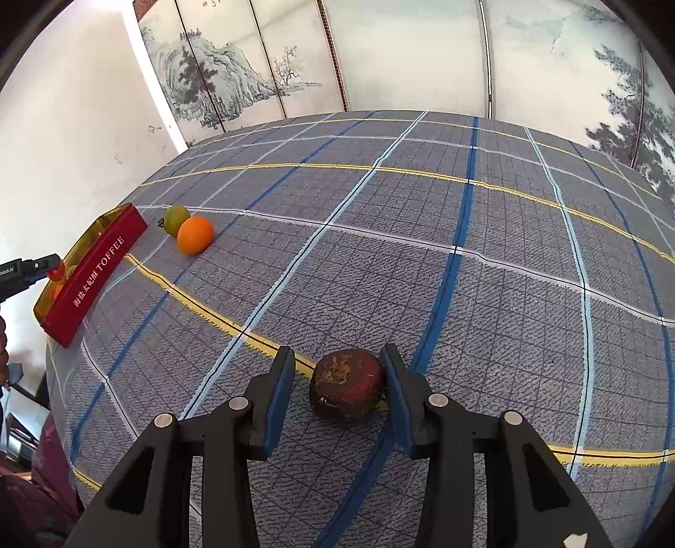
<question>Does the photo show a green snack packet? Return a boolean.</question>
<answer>False</answer>
<question>Do you have the grey plaid cloth in sight? Return a boolean.</question>
<answer>True</answer>
